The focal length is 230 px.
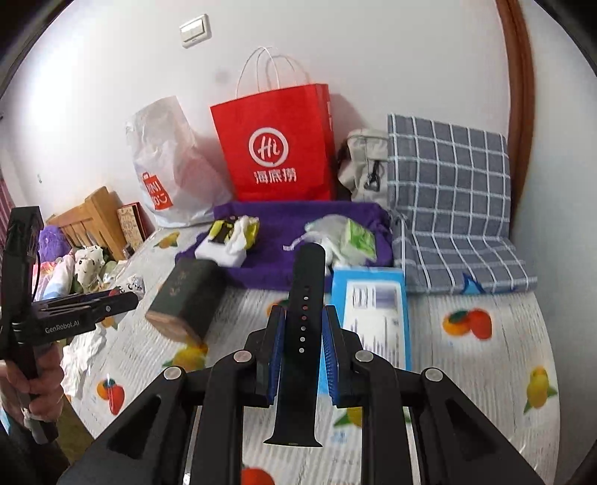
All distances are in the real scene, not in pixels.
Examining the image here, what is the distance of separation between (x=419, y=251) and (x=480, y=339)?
0.559 ft

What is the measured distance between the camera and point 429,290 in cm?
28.2

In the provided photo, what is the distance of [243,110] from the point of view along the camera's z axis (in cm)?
38.2

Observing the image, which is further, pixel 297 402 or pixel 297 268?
pixel 297 268

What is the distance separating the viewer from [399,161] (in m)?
0.338

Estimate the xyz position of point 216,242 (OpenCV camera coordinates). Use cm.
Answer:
(-15.2, -2.0, 38.5)

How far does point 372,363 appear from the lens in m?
0.071

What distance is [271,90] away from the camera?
34.9cm

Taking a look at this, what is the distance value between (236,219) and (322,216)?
0.175 meters

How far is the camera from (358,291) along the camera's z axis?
0.830 feet

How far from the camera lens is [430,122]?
1.041ft

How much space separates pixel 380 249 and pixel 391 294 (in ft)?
0.369

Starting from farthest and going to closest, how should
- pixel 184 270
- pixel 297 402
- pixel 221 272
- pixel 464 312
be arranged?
pixel 221 272
pixel 184 270
pixel 464 312
pixel 297 402

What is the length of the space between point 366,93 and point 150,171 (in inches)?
20.31

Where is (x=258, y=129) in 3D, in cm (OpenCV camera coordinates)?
(-8.8, -24.7, 40.3)

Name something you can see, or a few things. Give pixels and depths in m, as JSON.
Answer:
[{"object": "black watch strap", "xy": [303, 317], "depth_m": 0.118}]

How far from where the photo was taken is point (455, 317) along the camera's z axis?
0.851 ft

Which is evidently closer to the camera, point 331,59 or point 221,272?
point 221,272
